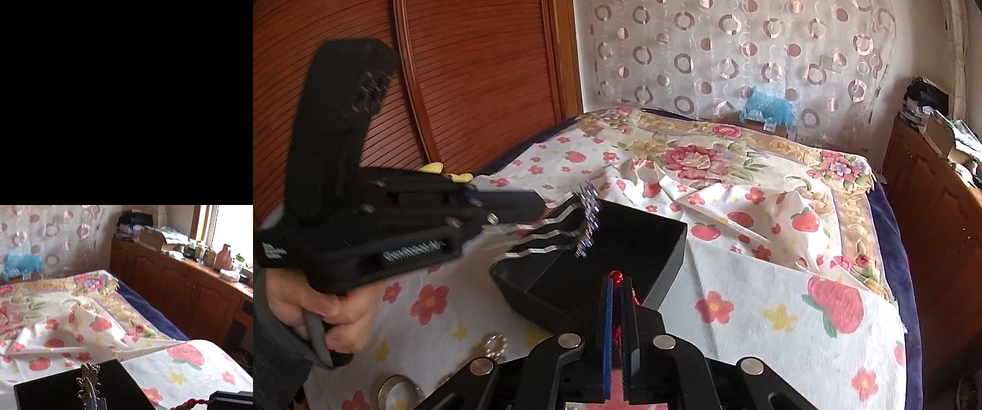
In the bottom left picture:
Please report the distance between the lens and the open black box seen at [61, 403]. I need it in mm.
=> Estimated at 203 millimetres.
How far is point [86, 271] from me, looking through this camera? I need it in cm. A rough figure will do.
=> Its depth is about 216 centimetres.
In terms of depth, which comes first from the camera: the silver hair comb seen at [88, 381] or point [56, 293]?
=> It's the silver hair comb seen at [88, 381].
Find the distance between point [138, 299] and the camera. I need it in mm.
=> Roughly 1245 millimetres from the viewpoint.
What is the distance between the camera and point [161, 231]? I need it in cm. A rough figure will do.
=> Roughly 168 centimetres from the viewpoint.
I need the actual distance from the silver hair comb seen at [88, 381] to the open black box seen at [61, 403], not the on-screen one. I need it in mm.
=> approx 95 millimetres
